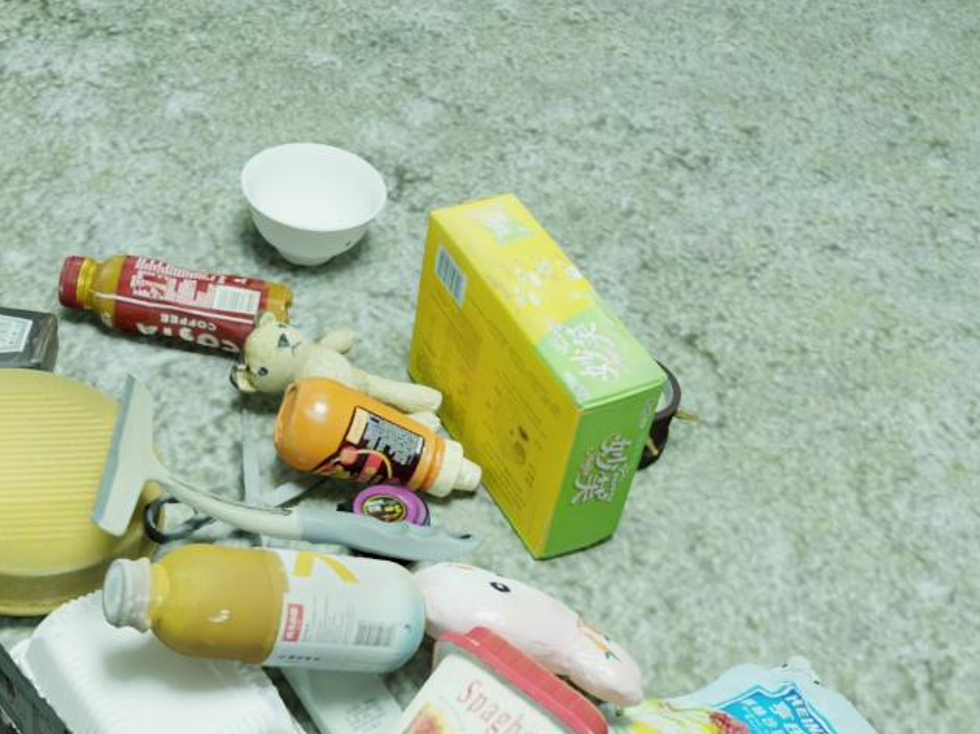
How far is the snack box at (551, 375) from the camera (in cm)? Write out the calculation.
Opposite edges: (430, 221), (625, 504)
Actual size ≈ 24.0 cm
Size in the image = sqrt((625 - 430)^2 + (504 - 221)^2) = 344 px
Focal length ≈ 1420 px
Distance = focal length * actual size / size in the image = 1420 * 24.0 / 344 = 99.1 cm
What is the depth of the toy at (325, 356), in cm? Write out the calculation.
Opposite edges: (232, 365), (440, 407)
Actual size ≈ 15.5 cm
Size in the image = sqrt((440 - 232)^2 + (407 - 365)^2) = 212 px
Distance = focal length * actual size / size in the image = 1420 * 15.5 / 212 = 103.8 cm
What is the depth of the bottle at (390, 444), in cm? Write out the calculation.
Opposite edges: (274, 428), (481, 468)
Actual size ≈ 14.7 cm
Size in the image = sqrt((481 - 274)^2 + (468 - 428)^2) = 211 px
Distance = focal length * actual size / size in the image = 1420 * 14.7 / 211 = 98.9 cm
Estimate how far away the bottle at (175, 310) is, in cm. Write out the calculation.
Opposite edges: (59, 274), (289, 319)
Actual size ≈ 17.8 cm
Size in the image = sqrt((289 - 59)^2 + (319 - 274)^2) = 234 px
Distance = focal length * actual size / size in the image = 1420 * 17.8 / 234 = 108.0 cm
